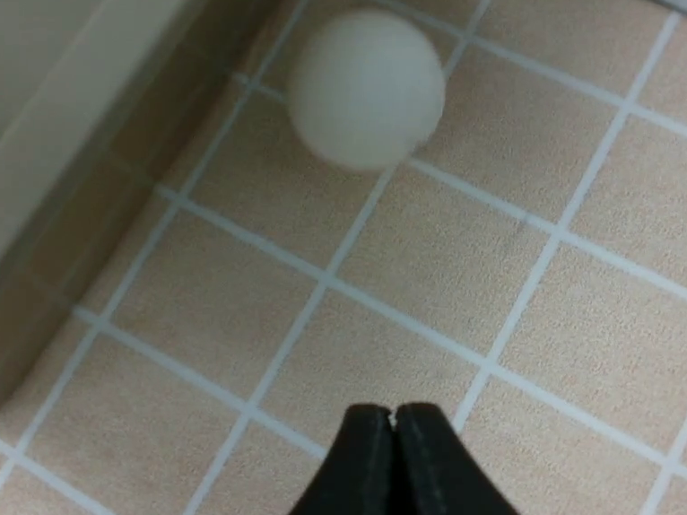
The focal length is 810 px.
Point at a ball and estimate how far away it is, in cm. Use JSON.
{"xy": [367, 109], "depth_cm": 21.8}
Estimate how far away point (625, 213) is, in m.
0.205
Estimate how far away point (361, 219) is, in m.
0.212
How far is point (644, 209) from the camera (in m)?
0.205
